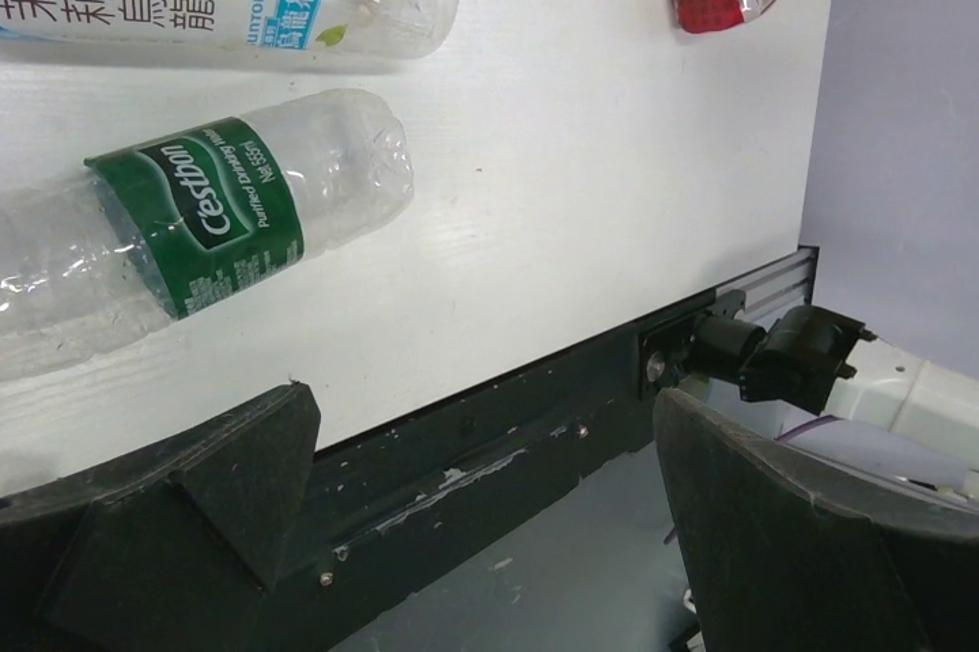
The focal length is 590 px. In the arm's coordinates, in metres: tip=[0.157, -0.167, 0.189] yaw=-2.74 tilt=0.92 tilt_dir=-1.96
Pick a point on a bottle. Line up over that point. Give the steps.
Bottle: pixel (71, 265)
Where the gripper would land: (229, 283)
Offset right in the picture ~ -0.067 m
Offset up in the picture ~ 0.025 m
Picture right, in the arm's axes = (cos(yaw), sin(yaw)) = (cos(-2.74), sin(-2.74)) = (-0.920, -0.391)
Picture up, in the arm's axes = (-sin(yaw), cos(yaw)) = (0.391, -0.920)
Move = offset right * picture right + offset up * picture up = -0.067 * (-0.920, -0.391) + 0.025 * (0.391, -0.920) = (0.071, 0.003) m
Target = tip + move = (0.157, -0.167) + (0.071, 0.003) = (0.228, -0.164) m
Distance to move = sqrt(0.071**2 + 0.003**2) = 0.071 m
Lined up to begin with (within 0.02 m)? 0.071 >= 0.02, so no
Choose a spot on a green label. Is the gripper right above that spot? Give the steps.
Green label: pixel (199, 184)
Where the gripper would land: (229, 283)
Offset right in the picture ~ -0.025 m
Offset up in the picture ~ 0.050 m
Picture right, in the arm's axes = (cos(yaw), sin(yaw)) = (cos(-2.74), sin(-2.74)) = (-0.920, -0.391)
Picture up, in the arm's axes = (-sin(yaw), cos(yaw)) = (0.391, -0.920)
Move = offset right * picture right + offset up * picture up = -0.025 * (-0.920, -0.391) + 0.050 * (0.391, -0.920) = (0.043, -0.036) m
Target = tip + move = (0.157, -0.167) + (0.043, -0.036) = (0.200, -0.203) m
Distance to move = sqrt(0.043**2 + (-0.036)**2) = 0.056 m
Lined up (within 0.02 m)? 0.056 >= 0.02, so no
